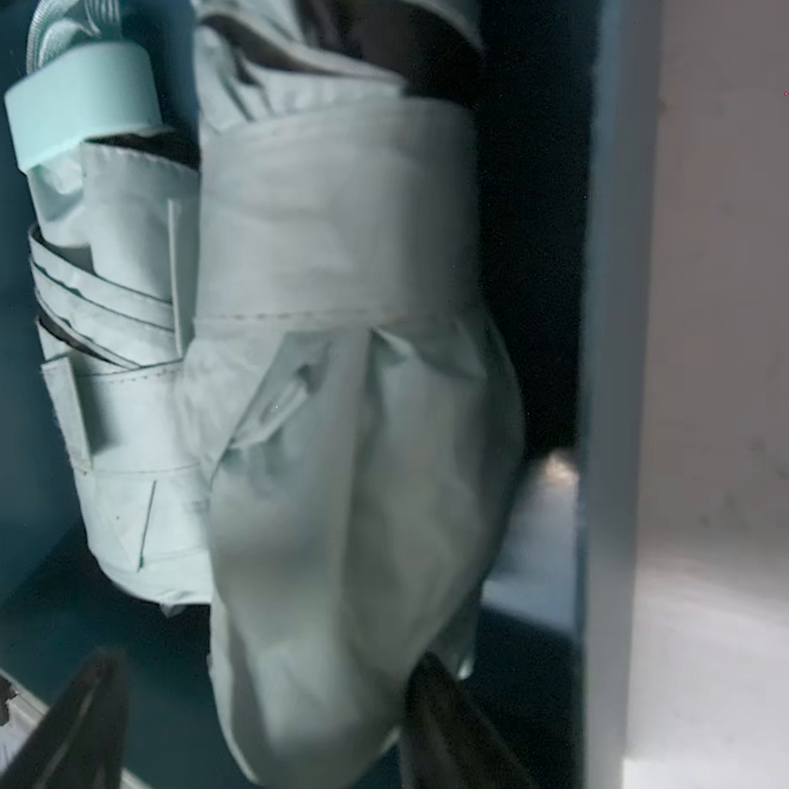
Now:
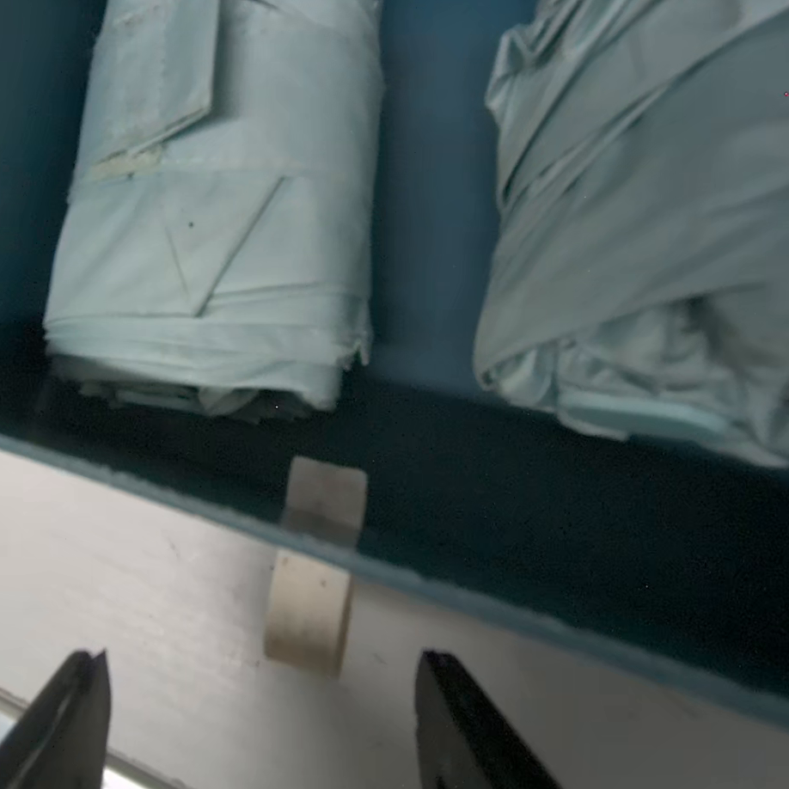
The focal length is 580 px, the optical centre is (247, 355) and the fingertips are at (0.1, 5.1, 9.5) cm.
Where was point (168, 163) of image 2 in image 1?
[96, 473]
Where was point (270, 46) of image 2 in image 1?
[118, 391]
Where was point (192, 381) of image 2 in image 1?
[155, 600]
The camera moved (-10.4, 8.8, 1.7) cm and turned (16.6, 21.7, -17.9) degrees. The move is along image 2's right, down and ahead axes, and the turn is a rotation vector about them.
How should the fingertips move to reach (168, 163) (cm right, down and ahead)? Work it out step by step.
Match in image 1: (96, 473)
Lens distortion: small
Corrected for the turn = (96, 473) rotated by (-16.6, -21.7, 17.9) degrees = (-287, 599)
Parallax in x = -287 - 168 = -455 px
Pixels from centre = -287 - 247 = -534 px
Depth = (focal length * move right - pixels from centre * move ahead) / parallax = (580 * (-10.4) - (-534) * 1.7) / (-455) = (-6032 - (-907.8)) / (-455) = -5124.2 / (-455) = 11.3 cm
Right of the camera: about -1.5 cm
Down from the camera: about -3.5 cm
From the fingertips = (right, down, depth) - fingertips = (-1.5, -3.5, 11.3) - (0.1, 5.1, 9.5) = (-1.6, -8.6, 1.8) cm
Would closing now pinch that exact spot? no
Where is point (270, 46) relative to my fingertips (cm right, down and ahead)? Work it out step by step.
Match in image 1: (118, 391)
Lens distortion: small
Corrected for the turn = (118, 391) rotated by (-16.6, -21.7, 17.9) degrees = (-199, 497)
Parallax in x = -199 - 270 = -469 px
Pixels from centre = -199 - 247 = -446 px
Depth = (focal length * move right - pixels from centre * move ahead) / parallax = (580 * (-10.4) - (-446) * 1.7) / (-469) = (-6032 - (-758.2)) / (-469) = -5273.8 / (-469) = 11.2 cm
Right of the camera: about 0.4 cm
Down from the camera: about -5.6 cm
From the fingertips = (right, down, depth) - fingertips = (0.4, -5.6, 11.2) - (0.1, 5.1, 9.5) = (0.3, -10.7, 1.7) cm
Would closing now pinch that exact spot? no
